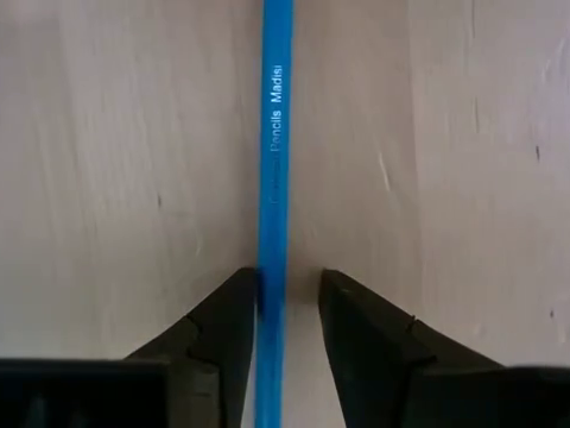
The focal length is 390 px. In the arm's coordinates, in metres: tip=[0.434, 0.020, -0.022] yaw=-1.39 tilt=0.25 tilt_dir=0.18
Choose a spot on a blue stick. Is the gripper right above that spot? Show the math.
Blue stick: pixel (270, 388)
Spot straight below the gripper: (289, 285)
Gap right in the image ≈ -0.006 m
Gap up in the image ≈ -0.021 m
Image right, in the arm's axes = (cos(yaw), sin(yaw)) = (cos(-1.39), sin(-1.39)) = (0.180, -0.984)
Image up, in the arm's axes = (-sin(yaw), cos(yaw)) = (0.984, 0.180)
Move = gap right · image right + gap up · image up = -0.006 · (0.180, -0.984) + (-0.021) · (0.984, 0.180) = (-0.022, 0.002) m
Target = tip + move = (0.434, 0.020) + (-0.022, 0.002) = (0.412, 0.022) m
Length of the move = √((-0.022)² + 0.002²) = 0.022 m
Lined up (within 0.02 m)? 0.022 ≥ 0.02, so no
